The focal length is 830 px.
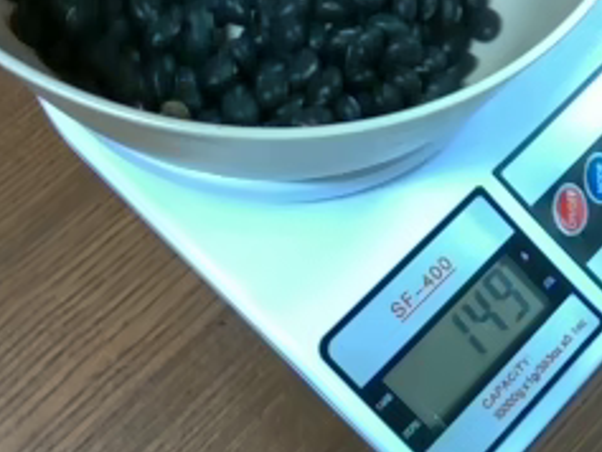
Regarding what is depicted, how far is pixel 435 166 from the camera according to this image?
9.43 inches

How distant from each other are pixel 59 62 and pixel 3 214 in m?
0.061

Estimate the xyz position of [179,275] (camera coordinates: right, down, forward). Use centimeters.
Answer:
(-3.5, 1.5, 25.3)

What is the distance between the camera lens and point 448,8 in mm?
223

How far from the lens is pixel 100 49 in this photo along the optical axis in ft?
0.712

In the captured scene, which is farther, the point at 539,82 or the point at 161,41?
the point at 539,82

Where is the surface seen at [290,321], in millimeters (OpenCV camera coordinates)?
(-2, 26, 227)

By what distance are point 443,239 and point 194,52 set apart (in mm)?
83

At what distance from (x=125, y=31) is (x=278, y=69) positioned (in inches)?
1.54

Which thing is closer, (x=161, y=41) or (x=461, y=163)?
(x=161, y=41)

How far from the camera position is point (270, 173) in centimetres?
18.8

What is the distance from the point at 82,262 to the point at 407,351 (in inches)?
3.92

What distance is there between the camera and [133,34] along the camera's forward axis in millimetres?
220

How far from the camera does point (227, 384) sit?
0.243m

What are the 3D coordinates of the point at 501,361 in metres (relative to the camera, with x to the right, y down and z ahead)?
(0.057, 0.039, 0.227)

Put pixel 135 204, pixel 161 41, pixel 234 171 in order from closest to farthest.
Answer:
pixel 234 171, pixel 161 41, pixel 135 204

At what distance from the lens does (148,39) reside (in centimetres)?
21.7

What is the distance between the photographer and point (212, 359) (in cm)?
24.5

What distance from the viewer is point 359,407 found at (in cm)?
22.2

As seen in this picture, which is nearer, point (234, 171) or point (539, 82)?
point (234, 171)

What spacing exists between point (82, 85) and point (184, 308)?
71mm

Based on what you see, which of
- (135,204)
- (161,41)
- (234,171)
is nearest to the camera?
(234,171)

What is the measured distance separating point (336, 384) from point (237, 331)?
0.129 feet
